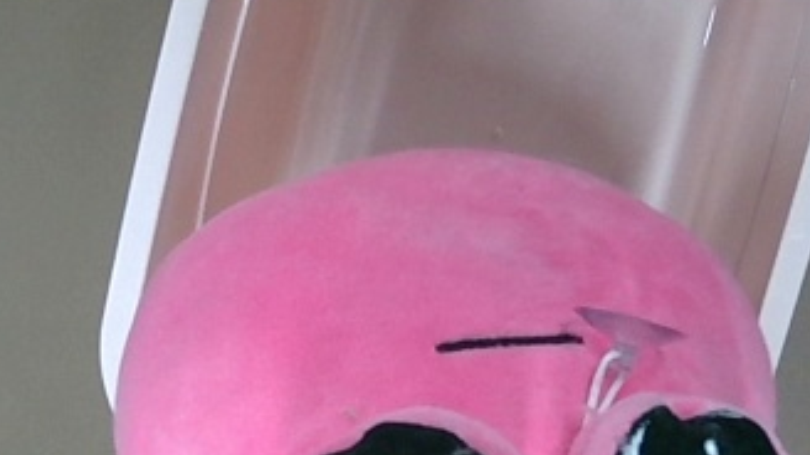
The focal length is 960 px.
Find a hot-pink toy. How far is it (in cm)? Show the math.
Location: (433, 372)
Endpoints: (120, 453), (772, 405)
Apparent size = √((772 − 120)² + (453 − 405)²) = 654 px
Physical size ≈ 14.1 cm
Distance from the camera = focal length × physical size ÷ apparent size = 960 × 14.1 ÷ 654 = 20.7 cm
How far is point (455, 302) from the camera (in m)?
0.202
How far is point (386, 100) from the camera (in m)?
0.468
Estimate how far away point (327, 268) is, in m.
0.214
